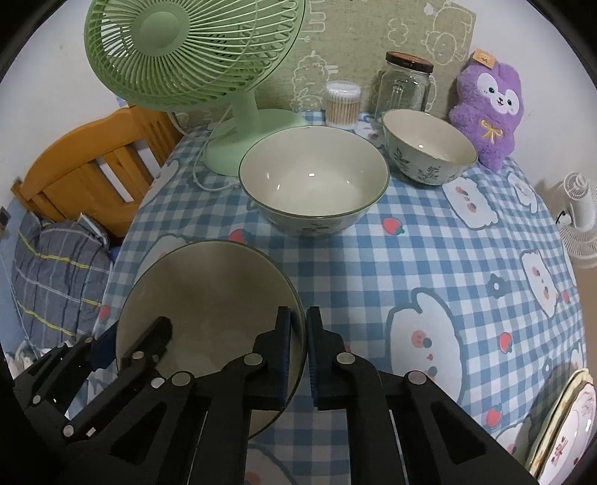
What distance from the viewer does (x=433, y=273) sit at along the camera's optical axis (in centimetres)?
19.6

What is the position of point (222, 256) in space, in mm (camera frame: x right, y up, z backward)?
(-49, 0, -146)

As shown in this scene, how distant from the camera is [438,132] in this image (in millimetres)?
234

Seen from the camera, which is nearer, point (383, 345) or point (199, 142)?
point (383, 345)

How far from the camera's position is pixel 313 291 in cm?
19.7

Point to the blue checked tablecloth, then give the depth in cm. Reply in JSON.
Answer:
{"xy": [428, 261], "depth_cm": 20.2}

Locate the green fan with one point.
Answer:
(194, 56)

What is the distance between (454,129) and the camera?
0.716 ft

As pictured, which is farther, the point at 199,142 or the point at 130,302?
the point at 199,142

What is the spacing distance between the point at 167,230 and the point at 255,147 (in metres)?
0.142

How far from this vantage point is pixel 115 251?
2.000ft

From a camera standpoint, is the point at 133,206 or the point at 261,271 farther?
the point at 133,206

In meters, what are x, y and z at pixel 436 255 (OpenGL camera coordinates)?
(0.143, 0.001, -0.205)

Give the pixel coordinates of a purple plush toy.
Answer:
(484, 108)

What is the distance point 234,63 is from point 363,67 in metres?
0.268

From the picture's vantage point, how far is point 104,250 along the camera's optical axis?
0.564m

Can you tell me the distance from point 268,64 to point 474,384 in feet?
1.121

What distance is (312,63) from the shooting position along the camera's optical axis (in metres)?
0.278

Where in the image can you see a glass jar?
[406,86]

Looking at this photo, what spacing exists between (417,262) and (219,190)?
0.240m

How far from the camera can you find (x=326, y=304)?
19.0 cm
